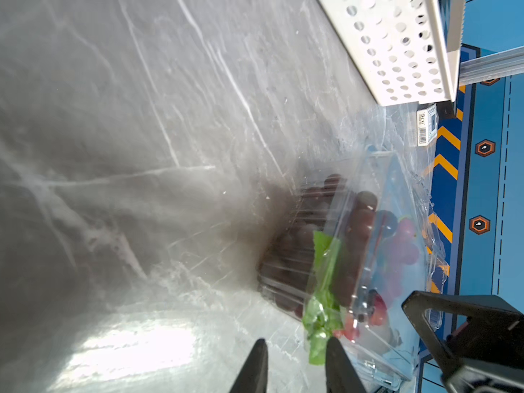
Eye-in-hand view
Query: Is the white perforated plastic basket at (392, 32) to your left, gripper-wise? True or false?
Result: false
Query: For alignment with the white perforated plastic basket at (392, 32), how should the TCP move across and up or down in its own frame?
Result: right: 78 mm / up: 123 mm
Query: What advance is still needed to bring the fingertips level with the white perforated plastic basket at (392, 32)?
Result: about 183 mm
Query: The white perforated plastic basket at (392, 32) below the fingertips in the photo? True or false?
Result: false
